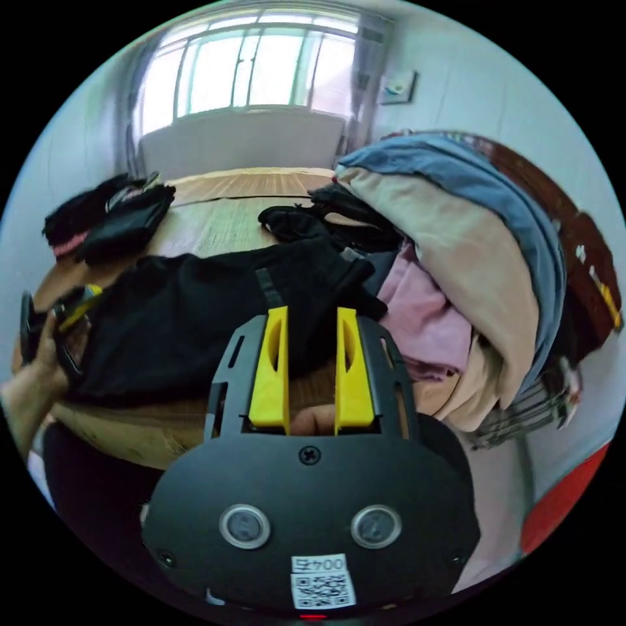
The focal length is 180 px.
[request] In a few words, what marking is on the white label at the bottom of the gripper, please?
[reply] A black-and-white QR code
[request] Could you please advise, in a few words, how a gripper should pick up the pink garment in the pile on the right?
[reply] Pinch a loose fold and lift gently
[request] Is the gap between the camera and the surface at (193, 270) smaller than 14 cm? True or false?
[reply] false
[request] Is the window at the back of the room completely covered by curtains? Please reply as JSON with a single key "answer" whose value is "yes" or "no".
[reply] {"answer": "no"}
